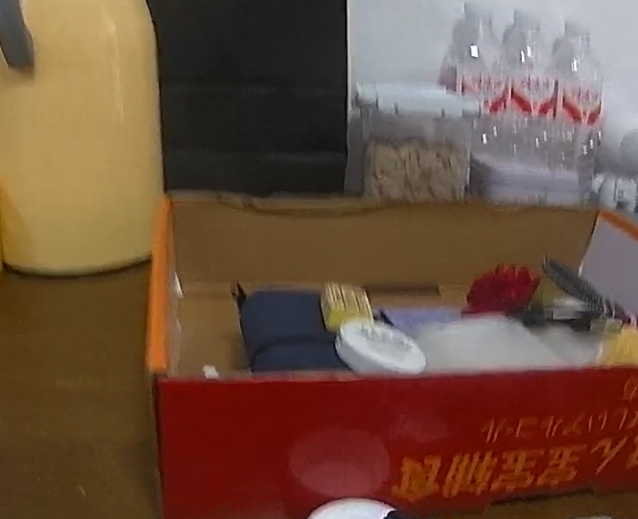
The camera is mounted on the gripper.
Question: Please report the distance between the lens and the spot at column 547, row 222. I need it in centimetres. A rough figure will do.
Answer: Depth: 46 centimetres.

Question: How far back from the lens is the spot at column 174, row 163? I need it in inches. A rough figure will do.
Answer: It's roughly 23 inches from the lens.

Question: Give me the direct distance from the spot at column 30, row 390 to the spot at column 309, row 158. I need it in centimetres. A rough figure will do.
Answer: It comes to 36 centimetres.

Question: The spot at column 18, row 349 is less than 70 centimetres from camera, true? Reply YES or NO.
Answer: YES

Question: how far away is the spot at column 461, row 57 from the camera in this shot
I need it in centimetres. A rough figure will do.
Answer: It's roughly 69 centimetres from the lens.

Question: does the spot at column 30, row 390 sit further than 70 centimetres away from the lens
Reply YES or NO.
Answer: NO

